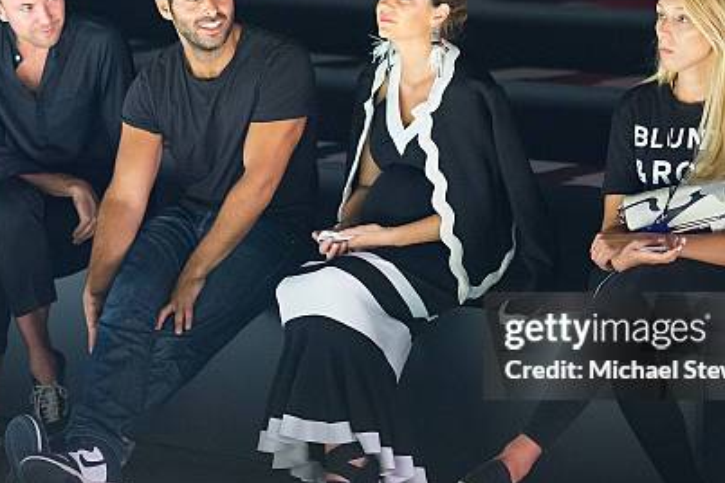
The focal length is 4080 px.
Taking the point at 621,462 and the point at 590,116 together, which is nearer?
the point at 621,462

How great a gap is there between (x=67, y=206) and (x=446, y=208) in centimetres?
113

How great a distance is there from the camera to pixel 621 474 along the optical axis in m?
8.01

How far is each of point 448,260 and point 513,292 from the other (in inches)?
5.8

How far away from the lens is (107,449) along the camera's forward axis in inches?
322

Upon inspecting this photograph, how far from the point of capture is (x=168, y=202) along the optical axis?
10.0 meters

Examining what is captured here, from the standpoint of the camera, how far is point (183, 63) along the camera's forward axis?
8.60 meters

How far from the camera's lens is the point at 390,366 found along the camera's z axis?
8.05m

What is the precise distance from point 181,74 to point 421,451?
94 cm

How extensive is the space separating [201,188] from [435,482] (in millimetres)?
828

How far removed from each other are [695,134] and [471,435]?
0.92 metres

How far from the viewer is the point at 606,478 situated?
804 centimetres

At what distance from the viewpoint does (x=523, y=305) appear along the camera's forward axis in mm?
8184

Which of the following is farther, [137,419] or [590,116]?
[590,116]

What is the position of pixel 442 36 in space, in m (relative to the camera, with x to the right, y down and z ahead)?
(0.16, -0.42, 8.35)

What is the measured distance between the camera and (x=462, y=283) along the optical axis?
27.1 feet

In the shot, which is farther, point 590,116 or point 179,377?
point 590,116

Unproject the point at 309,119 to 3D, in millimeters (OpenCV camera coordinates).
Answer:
(-112, -257, 8599)

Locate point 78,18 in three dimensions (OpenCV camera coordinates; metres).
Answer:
(-0.63, -0.49, 9.06)

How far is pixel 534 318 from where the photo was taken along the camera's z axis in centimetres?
814

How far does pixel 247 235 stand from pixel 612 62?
9.26ft
